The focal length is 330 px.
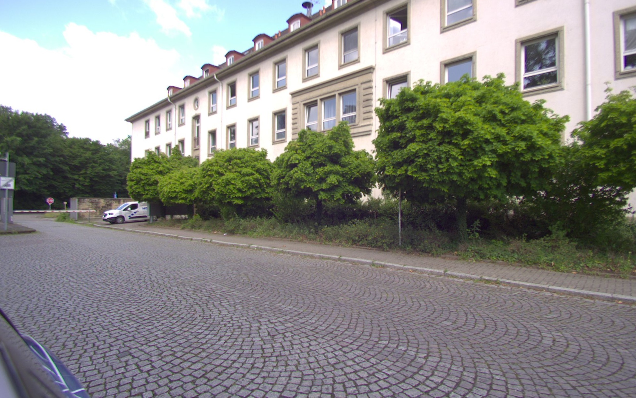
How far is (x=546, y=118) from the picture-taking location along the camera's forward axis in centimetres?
810

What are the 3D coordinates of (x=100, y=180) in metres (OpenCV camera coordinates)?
(-50.26, -4.07, 78.30)

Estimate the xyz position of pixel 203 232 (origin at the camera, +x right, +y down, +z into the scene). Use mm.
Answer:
(-6212, 1898, 18669)

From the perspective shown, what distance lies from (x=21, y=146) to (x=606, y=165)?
81640 mm

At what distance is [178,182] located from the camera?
20869 millimetres

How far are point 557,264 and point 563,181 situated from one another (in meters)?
4.04

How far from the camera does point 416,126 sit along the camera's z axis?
9000 mm

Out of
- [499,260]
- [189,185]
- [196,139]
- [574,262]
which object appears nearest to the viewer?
[574,262]

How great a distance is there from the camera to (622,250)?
7.89 metres

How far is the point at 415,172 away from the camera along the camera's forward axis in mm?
8660

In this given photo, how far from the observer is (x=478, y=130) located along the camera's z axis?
792 centimetres

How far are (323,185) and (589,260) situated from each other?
25.7ft

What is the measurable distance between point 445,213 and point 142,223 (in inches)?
1042

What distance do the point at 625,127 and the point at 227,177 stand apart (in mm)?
14007

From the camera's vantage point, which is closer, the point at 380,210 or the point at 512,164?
the point at 512,164

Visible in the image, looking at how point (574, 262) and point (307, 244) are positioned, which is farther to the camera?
point (307, 244)

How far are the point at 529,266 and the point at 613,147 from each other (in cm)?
304

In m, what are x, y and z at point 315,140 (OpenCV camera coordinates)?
(0.08, -2.17, 12.82)

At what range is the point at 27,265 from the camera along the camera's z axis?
8200 mm

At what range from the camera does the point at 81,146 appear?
247 feet

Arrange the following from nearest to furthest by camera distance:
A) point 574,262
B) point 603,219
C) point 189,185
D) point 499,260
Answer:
point 574,262
point 499,260
point 603,219
point 189,185

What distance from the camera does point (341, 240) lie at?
12.2 m

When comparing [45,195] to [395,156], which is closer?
[395,156]
